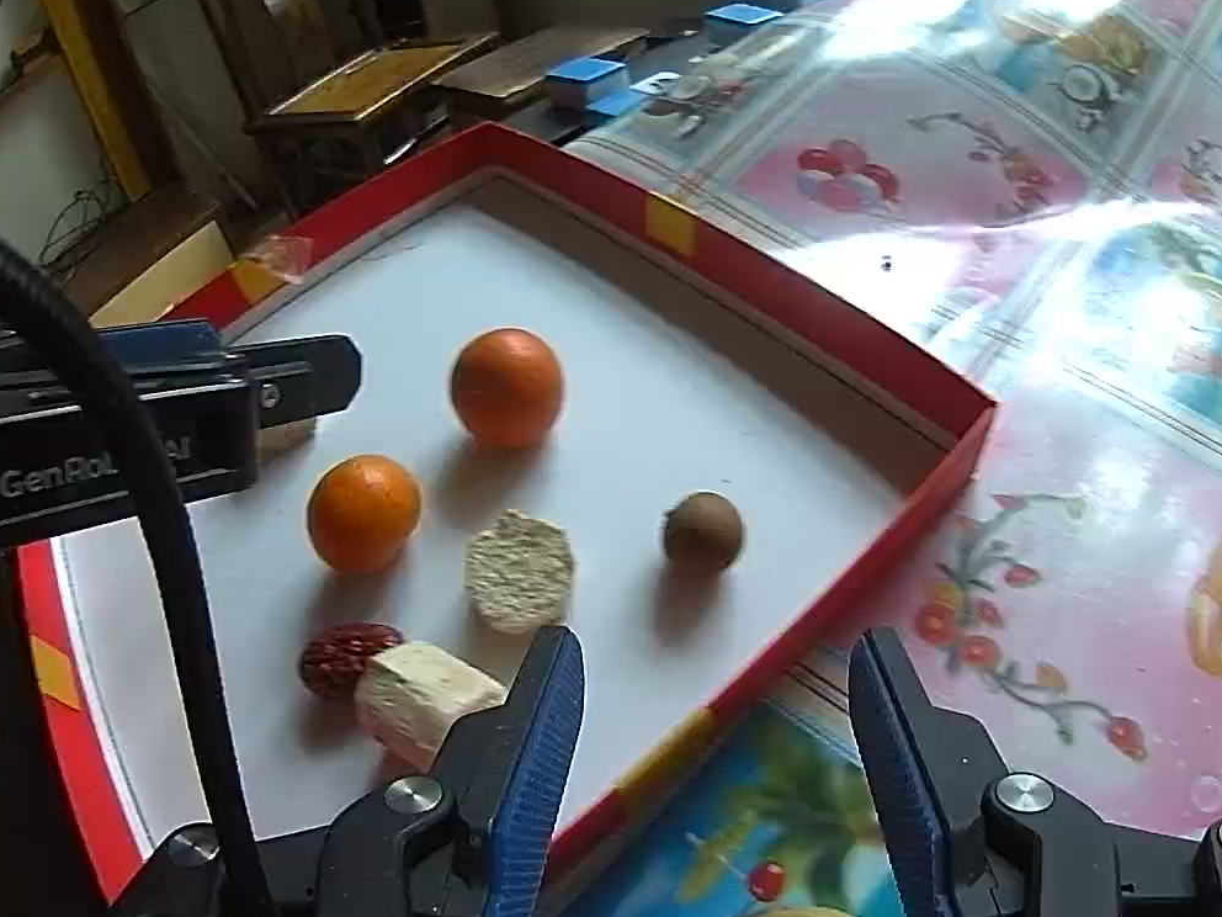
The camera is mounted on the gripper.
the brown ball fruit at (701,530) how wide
Around 0.020 meters, I'd say.
